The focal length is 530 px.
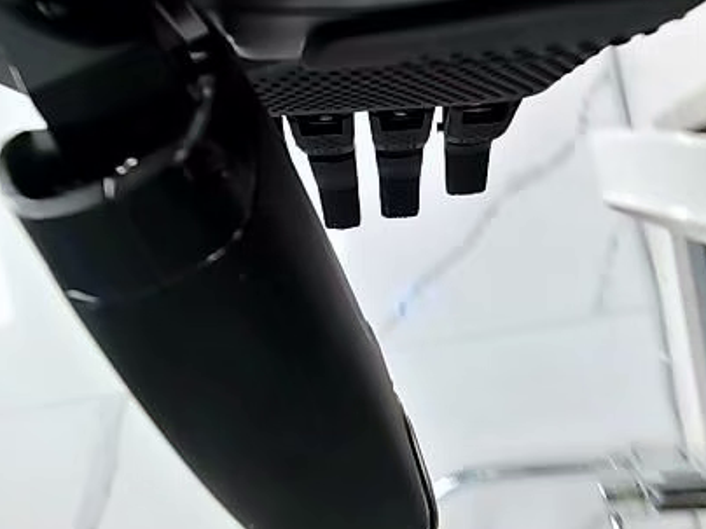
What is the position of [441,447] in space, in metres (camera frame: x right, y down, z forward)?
(0.104, 0.217, 0.617)

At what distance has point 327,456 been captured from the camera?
0.076 m

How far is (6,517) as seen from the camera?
735 millimetres

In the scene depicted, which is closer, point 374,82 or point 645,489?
point 374,82

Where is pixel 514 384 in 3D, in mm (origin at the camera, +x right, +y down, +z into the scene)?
(181, 135, 589)

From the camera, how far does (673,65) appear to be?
391mm

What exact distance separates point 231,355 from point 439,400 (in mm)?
580

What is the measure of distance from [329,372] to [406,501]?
1.33 inches

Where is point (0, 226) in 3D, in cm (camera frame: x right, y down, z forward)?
(-48.0, -5.2, 71.7)

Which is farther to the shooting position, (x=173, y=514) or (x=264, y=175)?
(x=173, y=514)

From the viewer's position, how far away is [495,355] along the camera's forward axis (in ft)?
1.947

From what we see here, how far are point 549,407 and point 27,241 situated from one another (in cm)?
69.4

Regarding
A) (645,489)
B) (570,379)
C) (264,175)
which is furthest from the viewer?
(570,379)

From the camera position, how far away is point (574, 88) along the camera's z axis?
0.553m

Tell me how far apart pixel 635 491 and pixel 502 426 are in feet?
0.545

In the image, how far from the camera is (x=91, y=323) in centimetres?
6.3

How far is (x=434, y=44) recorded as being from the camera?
0.212 ft

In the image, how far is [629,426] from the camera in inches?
21.99

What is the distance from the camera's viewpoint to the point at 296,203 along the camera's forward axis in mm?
67

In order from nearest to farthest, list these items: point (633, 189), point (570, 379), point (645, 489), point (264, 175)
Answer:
point (264, 175)
point (633, 189)
point (645, 489)
point (570, 379)

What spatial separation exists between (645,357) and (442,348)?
0.689ft

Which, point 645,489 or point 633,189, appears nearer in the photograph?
point 633,189
